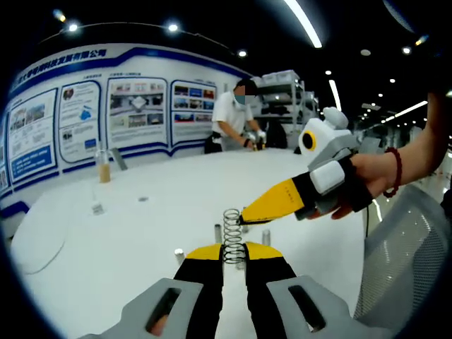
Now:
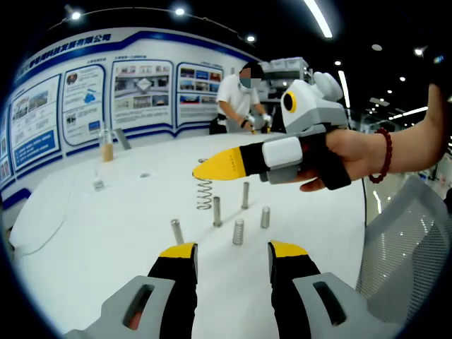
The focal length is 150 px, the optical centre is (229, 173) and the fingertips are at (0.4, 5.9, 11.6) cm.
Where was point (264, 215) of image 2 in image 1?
[265, 237]
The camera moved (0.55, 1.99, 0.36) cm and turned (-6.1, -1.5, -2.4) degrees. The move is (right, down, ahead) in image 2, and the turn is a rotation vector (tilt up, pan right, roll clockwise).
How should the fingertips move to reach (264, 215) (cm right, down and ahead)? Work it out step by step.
Match in image 1: (265, 237)
Lens distortion: small
Corrected for the turn = (265, 237) rotated by (6.1, 1.5, 2.4) degrees = (265, 221)
Parallax in y = 221 - 215 = 6 px, too small to triangulate
Depth by eye ≈ 27.4 cm
Right of the camera ≈ 6.7 cm
Down from the camera ≈ 8.0 cm
From the fingertips = (right, down, depth) - fingertips = (6.7, 8.0, 27.4) - (0.4, 5.9, 11.6) = (6.3, 2.1, 15.8) cm
If I closed now, would that point be between the fingertips? no
